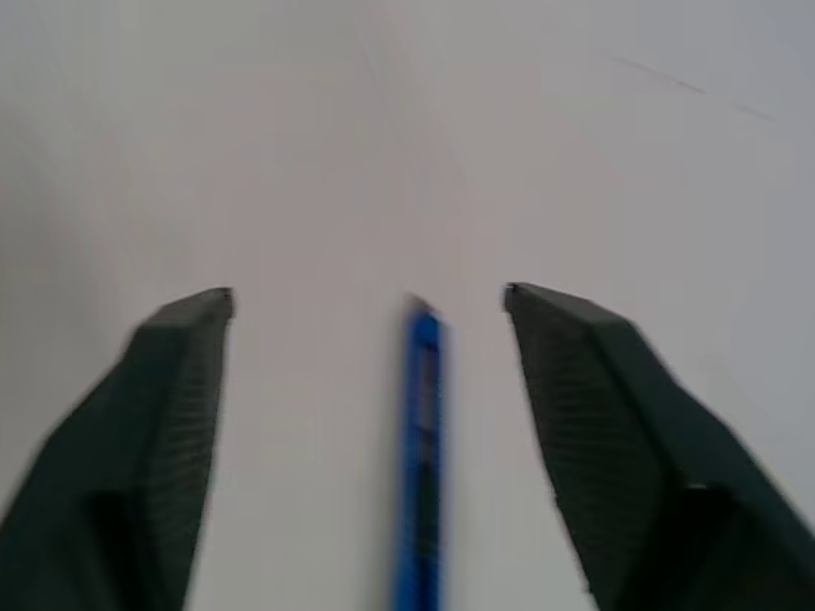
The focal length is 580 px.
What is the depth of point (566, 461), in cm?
7.7
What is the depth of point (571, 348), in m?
0.08
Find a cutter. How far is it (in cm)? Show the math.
Position in the image: (422, 456)
Endpoints: (401, 456), (444, 457)
Apparent size = sqrt((444 - 401)**2 + (457 - 456)**2) = 43 px
Actual size ~ 1.4 cm
Depth = focal length * actual size / apparent size = 580 * 1.4 / 43 = 18.9 cm
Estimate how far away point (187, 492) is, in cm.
7.0
